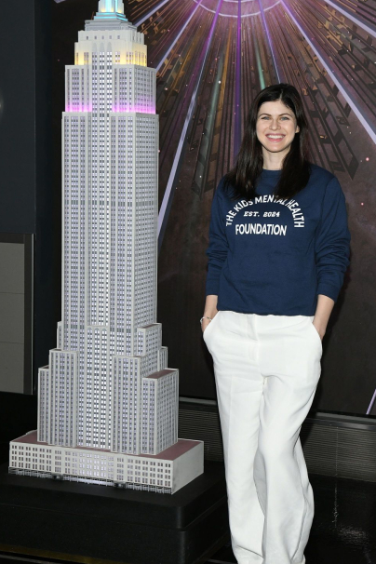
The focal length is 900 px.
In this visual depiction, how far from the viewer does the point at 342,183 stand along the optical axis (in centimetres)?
410

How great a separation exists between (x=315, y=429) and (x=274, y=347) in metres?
1.61

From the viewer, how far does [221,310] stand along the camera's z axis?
285 centimetres

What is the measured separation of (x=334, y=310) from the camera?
13.6 ft

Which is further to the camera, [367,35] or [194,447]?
[367,35]

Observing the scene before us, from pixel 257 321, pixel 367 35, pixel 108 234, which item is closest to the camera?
pixel 257 321

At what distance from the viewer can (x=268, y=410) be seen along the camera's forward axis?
275cm

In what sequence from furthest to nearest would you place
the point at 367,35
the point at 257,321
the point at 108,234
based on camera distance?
the point at 367,35, the point at 108,234, the point at 257,321

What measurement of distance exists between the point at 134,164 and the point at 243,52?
4.36 feet

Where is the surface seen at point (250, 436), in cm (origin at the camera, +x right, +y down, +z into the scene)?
(20, 48, 283)

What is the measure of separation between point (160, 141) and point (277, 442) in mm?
2093

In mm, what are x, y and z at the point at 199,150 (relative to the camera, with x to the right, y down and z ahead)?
(56, -636, 4353)

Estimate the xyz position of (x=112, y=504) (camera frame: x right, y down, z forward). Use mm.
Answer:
(-259, 761, 3107)

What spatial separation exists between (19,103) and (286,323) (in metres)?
2.31

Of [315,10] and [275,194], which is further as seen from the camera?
[315,10]

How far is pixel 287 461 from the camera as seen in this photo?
2761 mm

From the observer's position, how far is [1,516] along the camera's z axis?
3.23 m

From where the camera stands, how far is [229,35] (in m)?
4.25

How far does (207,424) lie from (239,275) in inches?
69.8

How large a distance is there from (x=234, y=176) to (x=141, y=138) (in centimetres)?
49

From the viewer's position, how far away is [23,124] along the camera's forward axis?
447cm

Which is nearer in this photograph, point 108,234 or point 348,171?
point 108,234

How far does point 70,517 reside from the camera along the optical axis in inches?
124
